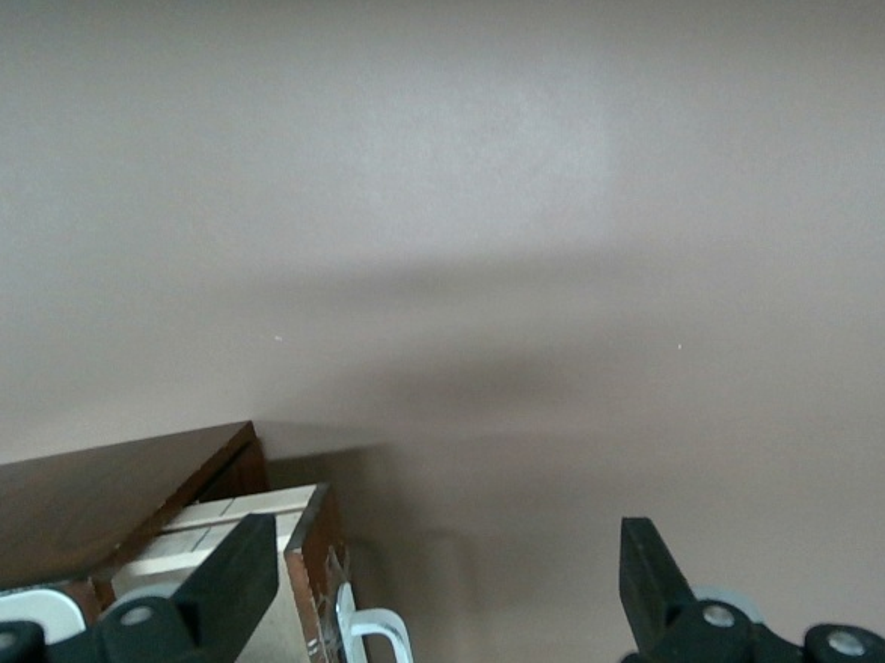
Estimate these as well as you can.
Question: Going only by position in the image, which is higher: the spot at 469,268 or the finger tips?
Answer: The spot at 469,268

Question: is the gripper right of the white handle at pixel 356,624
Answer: Yes

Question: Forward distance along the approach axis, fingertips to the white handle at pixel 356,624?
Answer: About 16.5 centimeters

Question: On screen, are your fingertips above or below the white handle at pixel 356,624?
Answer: Above

